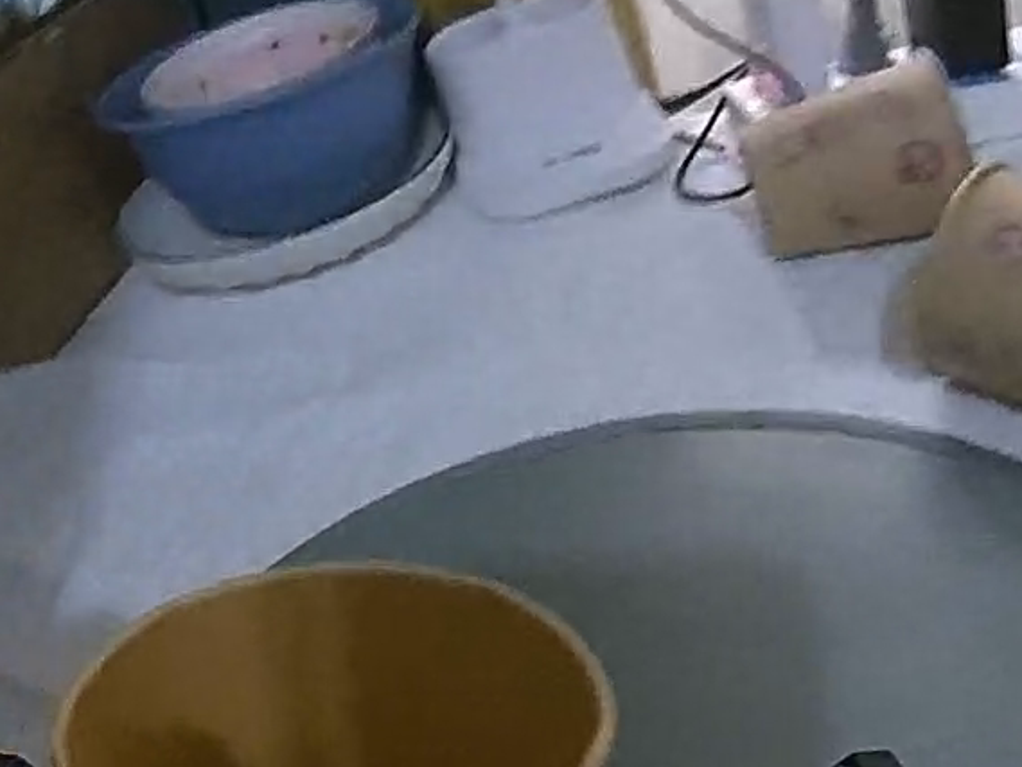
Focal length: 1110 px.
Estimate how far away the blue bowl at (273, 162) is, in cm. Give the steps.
Actual size ≈ 13.5 cm
Edge pixels: (144, 166), (417, 90)
Size in pixels = √((417 - 144)² + (166 - 90)²) = 283 px
Depth = focal length × actual size / size in pixels = 1110 × 13.5 / 283 = 53.0 cm
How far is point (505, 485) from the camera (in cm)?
35.7
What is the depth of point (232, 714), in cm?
16.5
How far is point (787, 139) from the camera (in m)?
0.387
